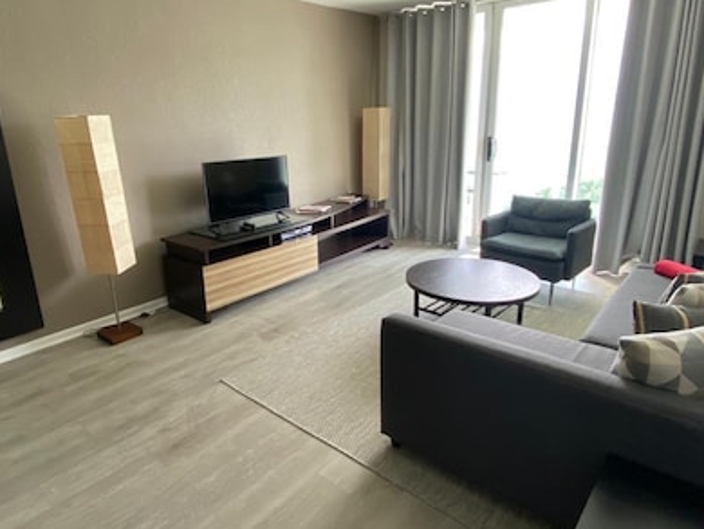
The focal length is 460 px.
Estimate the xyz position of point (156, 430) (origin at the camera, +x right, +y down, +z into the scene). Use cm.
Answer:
(-96, 80, 224)

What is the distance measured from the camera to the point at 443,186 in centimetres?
499

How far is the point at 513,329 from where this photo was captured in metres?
2.21

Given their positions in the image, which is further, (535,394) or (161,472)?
(161,472)

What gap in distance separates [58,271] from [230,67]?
2.06m

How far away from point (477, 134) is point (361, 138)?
1.24 m

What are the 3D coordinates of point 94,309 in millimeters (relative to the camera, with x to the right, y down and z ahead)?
(-1833, 312, 3203)

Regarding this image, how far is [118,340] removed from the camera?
304 centimetres

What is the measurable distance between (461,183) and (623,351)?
11.9 feet

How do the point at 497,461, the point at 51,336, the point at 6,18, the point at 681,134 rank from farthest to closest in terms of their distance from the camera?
1. the point at 681,134
2. the point at 51,336
3. the point at 6,18
4. the point at 497,461

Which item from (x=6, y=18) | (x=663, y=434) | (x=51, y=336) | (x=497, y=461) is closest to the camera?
(x=663, y=434)

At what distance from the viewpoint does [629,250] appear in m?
4.02

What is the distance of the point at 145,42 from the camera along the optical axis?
3132 millimetres

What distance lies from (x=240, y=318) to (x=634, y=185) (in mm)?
3311

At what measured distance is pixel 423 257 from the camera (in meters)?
4.80

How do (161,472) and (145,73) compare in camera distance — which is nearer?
(161,472)

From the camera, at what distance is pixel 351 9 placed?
4720 millimetres

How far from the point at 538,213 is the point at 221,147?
107 inches

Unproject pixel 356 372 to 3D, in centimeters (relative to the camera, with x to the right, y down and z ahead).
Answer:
(1, 62, 273)

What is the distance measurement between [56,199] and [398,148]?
3461 mm

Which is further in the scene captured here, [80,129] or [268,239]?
[268,239]

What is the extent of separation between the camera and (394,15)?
15.9ft

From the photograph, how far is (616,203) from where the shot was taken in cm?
398
